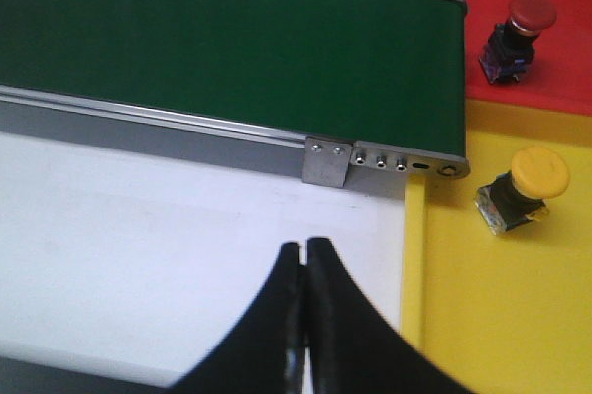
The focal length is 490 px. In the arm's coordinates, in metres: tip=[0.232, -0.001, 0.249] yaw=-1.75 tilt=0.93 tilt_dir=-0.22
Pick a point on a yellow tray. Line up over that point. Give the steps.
Yellow tray: pixel (516, 312)
Where the gripper would land: (296, 393)
Error right in the picture ≈ 0.157 m
Error up in the picture ≈ 0.050 m
Picture right, in the arm's axes = (cos(yaw), sin(yaw)) = (cos(-1.75), sin(-1.75)) = (-0.178, -0.984)
Picture up, in the arm's axes = (-sin(yaw), cos(yaw)) = (0.984, -0.178)
Move = error right · picture right + error up · picture up = 0.157 · (-0.178, -0.984) + 0.050 · (0.984, -0.178) = (0.021, -0.163) m
Goal = tip + move = (0.232, -0.001) + (0.021, -0.163) = (0.253, -0.164) m
Distance to move = √(0.021² + (-0.163)²) = 0.164 m
Lined up to begin with (within 0.02 m)? 0.164 ≥ 0.02, so no
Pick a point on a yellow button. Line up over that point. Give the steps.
Yellow button: pixel (539, 171)
Where the gripper would land: (296, 393)
Error right in the picture ≈ 0.161 m
Error up in the picture ≈ 0.123 m
Picture right, in the arm's axes = (cos(yaw), sin(yaw)) = (cos(-1.75), sin(-1.75)) = (-0.178, -0.984)
Picture up, in the arm's axes = (-sin(yaw), cos(yaw)) = (0.984, -0.178)
Move = error right · picture right + error up · picture up = 0.161 · (-0.178, -0.984) + 0.123 · (0.984, -0.178) = (0.092, -0.180) m
Goal = tip + move = (0.232, -0.001) + (0.092, -0.180) = (0.324, -0.181) m
Distance to move = √(0.092² + (-0.180)²) = 0.202 m
Lined up to begin with (within 0.02 m)? 0.202 ≥ 0.02, so no
